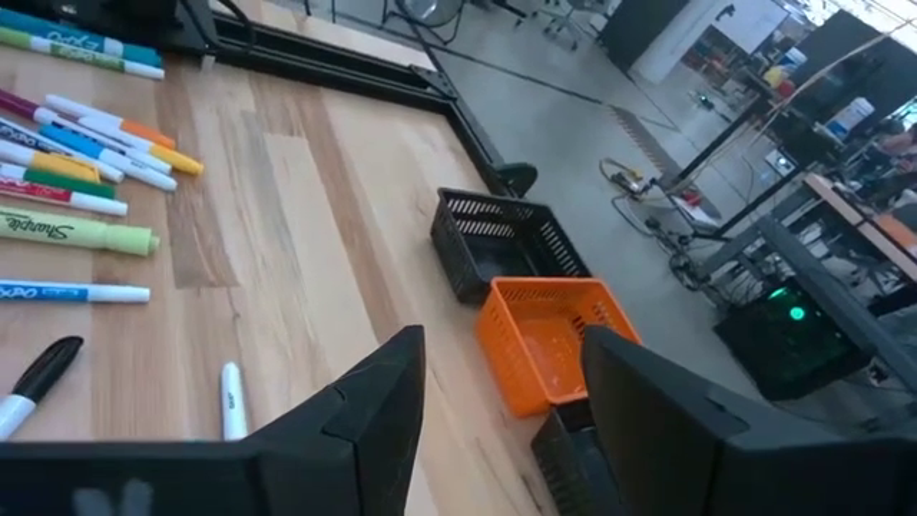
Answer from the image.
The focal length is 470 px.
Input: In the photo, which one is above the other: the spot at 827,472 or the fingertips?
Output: In the photo, the fingertips are above the spot at 827,472.
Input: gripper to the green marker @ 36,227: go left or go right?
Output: Horizontally, the green marker @ 36,227 is offset from the gripper to the left.
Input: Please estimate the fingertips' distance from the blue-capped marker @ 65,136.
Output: The straight-line distance between the gripper tips and the blue-capped marker @ 65,136 is 38.0 centimeters.
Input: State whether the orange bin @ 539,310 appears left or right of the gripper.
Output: In the photo, the orange bin @ 539,310 is found to the right of the gripper.
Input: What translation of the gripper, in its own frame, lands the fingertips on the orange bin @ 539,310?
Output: In the gripper's own frame, the offset from the fingertips to the orange bin @ 539,310 is 6.7 centimeters to the right, 15.3 centimeters down and 31.9 centimeters forward.
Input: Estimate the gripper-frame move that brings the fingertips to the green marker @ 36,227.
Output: The hand-frame displacement from the fingertips to the green marker @ 36,227 is 26.4 centimeters to the left, 2.2 centimeters down and 16.7 centimeters forward.
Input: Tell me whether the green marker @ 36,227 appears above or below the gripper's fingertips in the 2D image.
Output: In the 2D image, the green marker @ 36,227 is above the gripper's fingertips.
